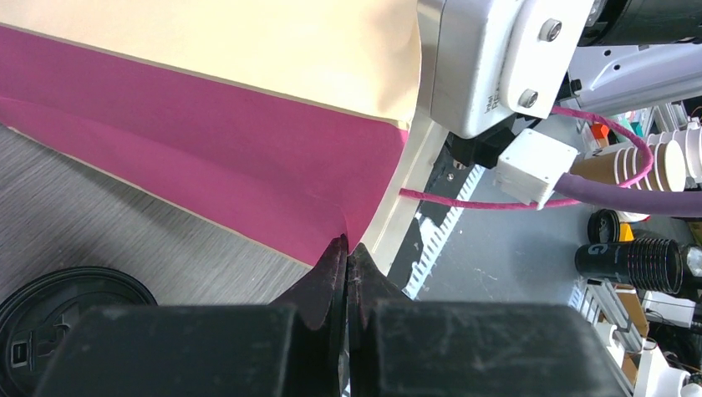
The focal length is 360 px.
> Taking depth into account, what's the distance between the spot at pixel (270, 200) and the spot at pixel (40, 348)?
20 cm
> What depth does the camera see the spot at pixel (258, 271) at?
34 cm
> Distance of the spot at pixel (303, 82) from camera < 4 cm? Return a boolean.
false
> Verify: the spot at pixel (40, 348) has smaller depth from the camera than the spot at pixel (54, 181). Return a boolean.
true
